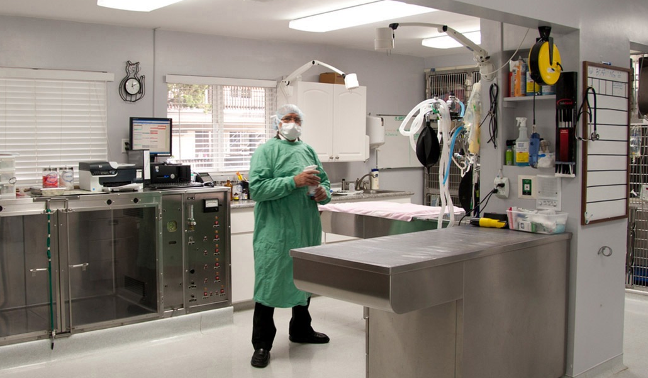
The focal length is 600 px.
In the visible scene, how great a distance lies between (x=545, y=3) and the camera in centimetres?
318

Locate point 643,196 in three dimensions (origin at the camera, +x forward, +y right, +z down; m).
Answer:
(5.38, 2.88, 0.07)

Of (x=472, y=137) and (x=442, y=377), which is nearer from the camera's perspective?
(x=442, y=377)

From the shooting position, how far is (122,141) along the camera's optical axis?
5.25m

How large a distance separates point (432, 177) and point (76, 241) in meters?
4.26

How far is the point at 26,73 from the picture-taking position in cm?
481

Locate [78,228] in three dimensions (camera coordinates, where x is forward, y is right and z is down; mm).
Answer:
(4622, -1858, 301)

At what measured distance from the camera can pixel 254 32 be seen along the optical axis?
564cm

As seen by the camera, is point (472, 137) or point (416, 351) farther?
point (472, 137)

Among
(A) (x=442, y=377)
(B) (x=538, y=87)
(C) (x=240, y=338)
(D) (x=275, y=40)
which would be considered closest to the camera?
(A) (x=442, y=377)

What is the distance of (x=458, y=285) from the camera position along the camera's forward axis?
277cm

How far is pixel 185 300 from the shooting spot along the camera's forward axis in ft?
16.0

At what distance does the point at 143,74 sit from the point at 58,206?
61.5 inches

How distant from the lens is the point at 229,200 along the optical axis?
16.6ft

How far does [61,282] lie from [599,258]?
3620 millimetres

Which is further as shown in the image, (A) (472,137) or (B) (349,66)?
(B) (349,66)

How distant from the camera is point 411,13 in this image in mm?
4560

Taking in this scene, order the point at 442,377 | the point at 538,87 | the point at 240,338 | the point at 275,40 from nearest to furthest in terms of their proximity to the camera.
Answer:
the point at 442,377 → the point at 538,87 → the point at 240,338 → the point at 275,40

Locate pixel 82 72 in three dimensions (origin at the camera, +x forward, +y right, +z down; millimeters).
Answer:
(5046, -2002, -964)

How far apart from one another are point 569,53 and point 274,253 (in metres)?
2.16

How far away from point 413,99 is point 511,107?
3771mm

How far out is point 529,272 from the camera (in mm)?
3195

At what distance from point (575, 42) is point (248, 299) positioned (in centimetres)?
338
